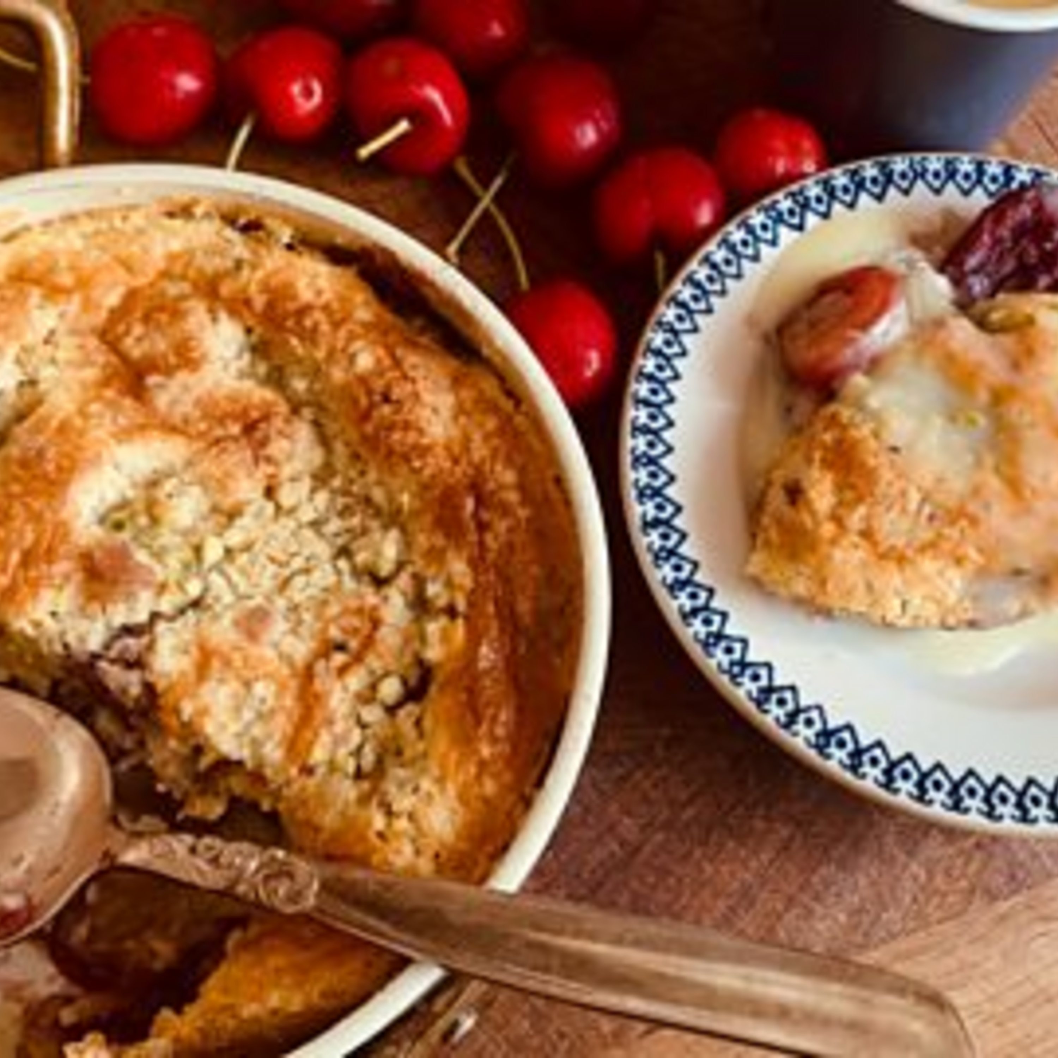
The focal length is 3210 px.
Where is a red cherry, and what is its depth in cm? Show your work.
Location: (561, 116)
Edge pixels: (537, 55), (584, 179)
Size in the image = √((584 - 537)² + (179 - 55)²) = 133 px
Physical size ≈ 2.5 cm
Distance from the camera = focal length × physical size / size in the image = 3210 × 2.5 / 133 = 60.3 cm
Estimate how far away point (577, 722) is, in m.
0.524
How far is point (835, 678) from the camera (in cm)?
56.2
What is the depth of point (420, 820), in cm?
52.6
